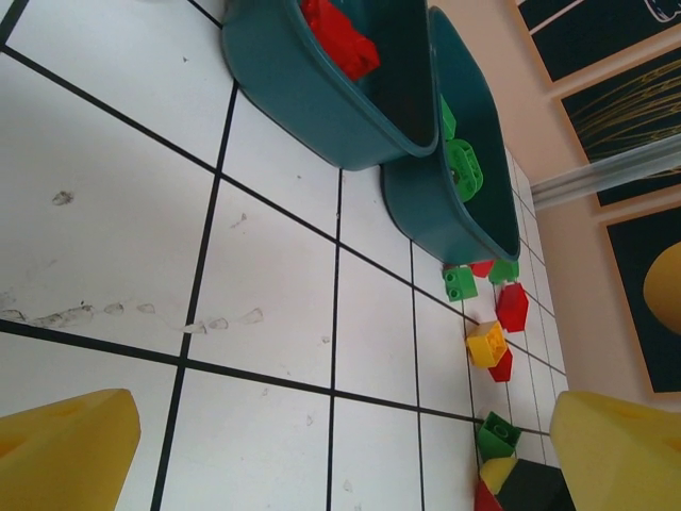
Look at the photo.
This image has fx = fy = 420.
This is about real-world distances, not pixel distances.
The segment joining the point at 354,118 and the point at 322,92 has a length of 26 millimeters.
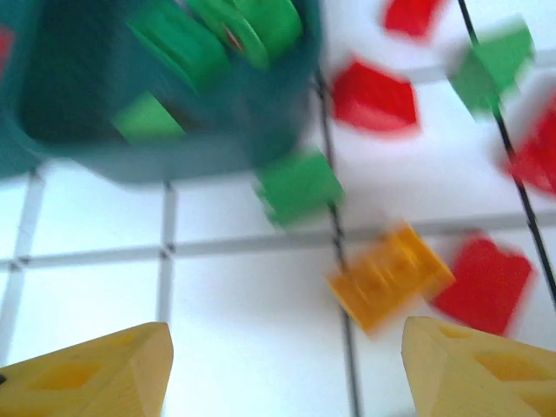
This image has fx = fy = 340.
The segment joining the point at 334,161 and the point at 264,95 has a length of 66 millimeters.
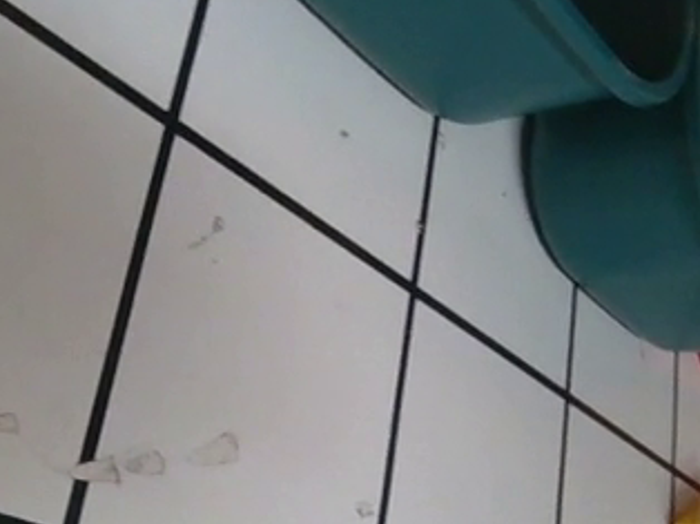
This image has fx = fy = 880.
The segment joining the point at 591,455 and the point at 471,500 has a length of 87 millimeters.
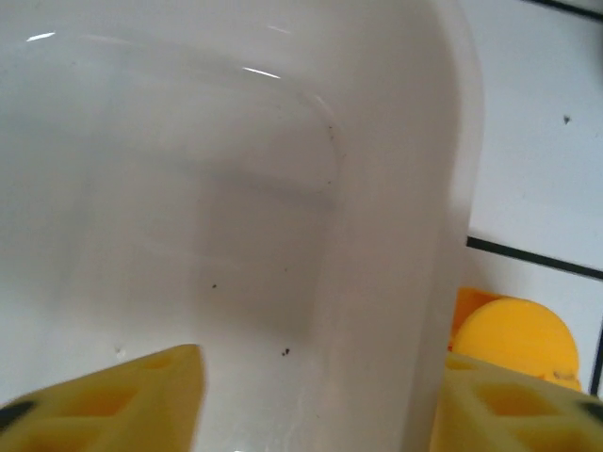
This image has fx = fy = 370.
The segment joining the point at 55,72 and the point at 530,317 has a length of 179 millimeters.
